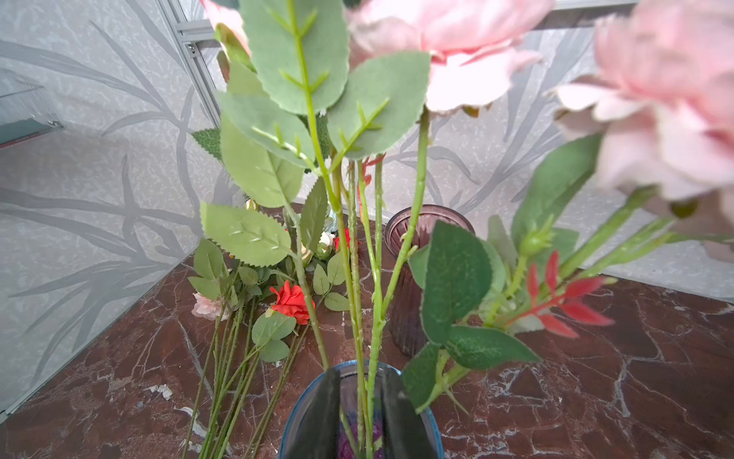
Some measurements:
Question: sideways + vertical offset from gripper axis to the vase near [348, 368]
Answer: The sideways and vertical offset from the gripper's axis to the vase near [348, 368] is 0.2 inches left and 3.4 inches down.

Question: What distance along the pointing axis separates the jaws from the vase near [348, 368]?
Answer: Estimated 2.7 inches.

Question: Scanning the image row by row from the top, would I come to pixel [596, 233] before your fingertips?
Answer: Yes.

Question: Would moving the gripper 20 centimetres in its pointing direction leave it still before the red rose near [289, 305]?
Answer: Yes

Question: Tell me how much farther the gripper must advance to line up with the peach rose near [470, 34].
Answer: 1.1 inches from the fingertips.

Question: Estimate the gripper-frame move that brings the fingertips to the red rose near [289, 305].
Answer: The gripper should go 4.3 inches left, 8.1 inches down and 10.6 inches forward.

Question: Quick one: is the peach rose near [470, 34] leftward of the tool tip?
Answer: No

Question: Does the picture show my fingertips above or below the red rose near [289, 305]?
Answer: In the picture, the fingertips are below the red rose near [289, 305].

